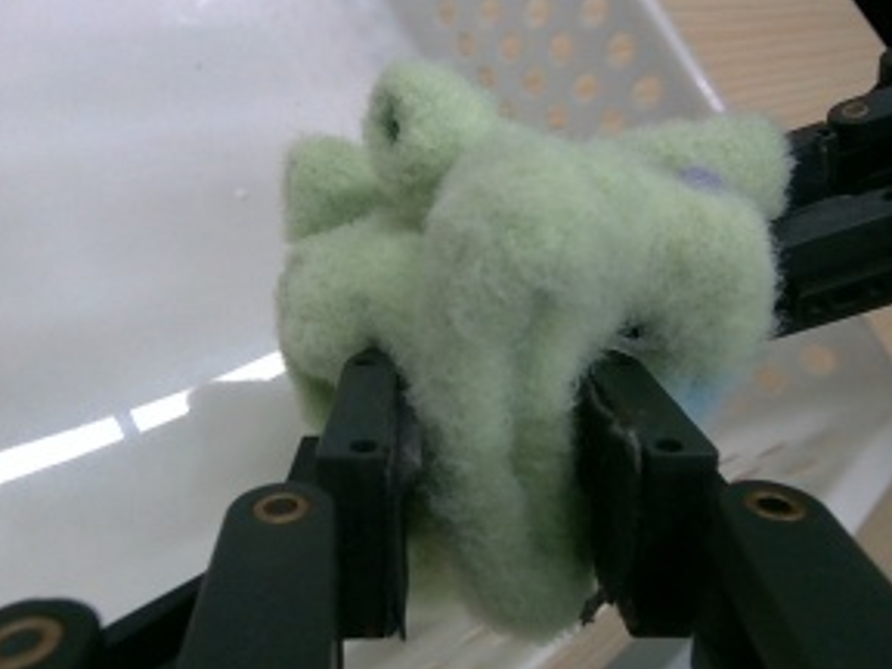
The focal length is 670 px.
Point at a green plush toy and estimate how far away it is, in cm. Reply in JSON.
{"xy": [506, 249], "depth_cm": 7.4}
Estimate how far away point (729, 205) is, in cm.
8.8
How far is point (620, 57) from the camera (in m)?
0.197
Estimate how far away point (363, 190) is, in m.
0.100
